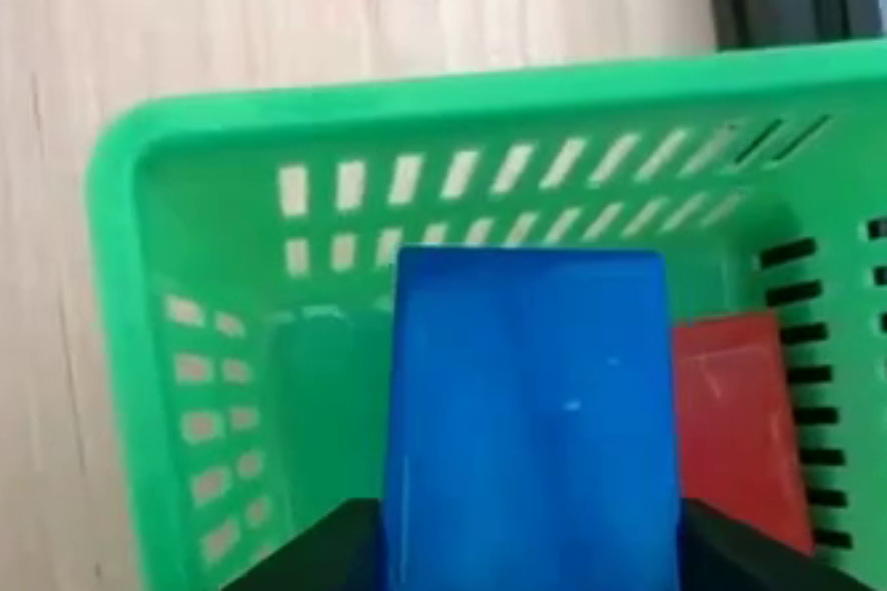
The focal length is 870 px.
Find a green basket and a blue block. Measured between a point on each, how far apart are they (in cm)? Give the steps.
Green basket: at (179, 435), depth ≈ 9.8 cm
Blue block: at (531, 501), depth ≈ 9.7 cm
Offset in the image plane ≈ 4.1 cm
Depth offset = 9.8 - 9.7 = 0.1 cm
Straight-line distance = √(offset in the image plane² + depth offset²) = √(4.1² + 0.1²) = 4.1 cm
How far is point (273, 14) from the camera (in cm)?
15.0
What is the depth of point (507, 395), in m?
0.101
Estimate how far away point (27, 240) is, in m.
0.142
